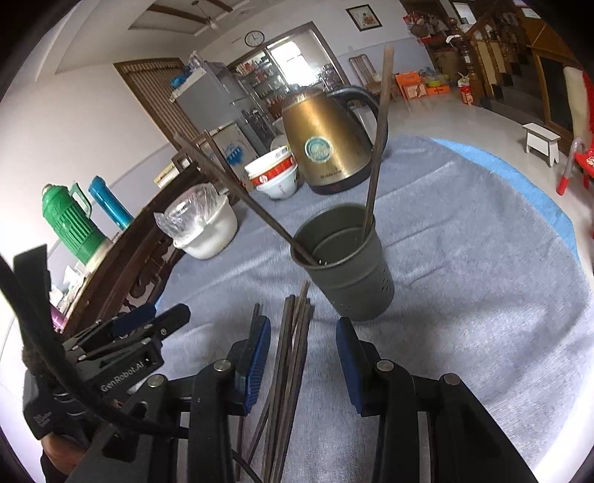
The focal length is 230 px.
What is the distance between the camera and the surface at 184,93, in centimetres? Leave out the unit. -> 200.5
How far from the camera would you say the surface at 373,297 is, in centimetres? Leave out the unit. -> 20.7
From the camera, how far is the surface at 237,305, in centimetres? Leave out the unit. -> 36.0
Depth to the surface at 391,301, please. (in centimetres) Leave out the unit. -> 23.0
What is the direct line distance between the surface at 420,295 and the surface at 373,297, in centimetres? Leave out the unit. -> 5.9
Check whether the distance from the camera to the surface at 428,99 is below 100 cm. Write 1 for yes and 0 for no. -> 0
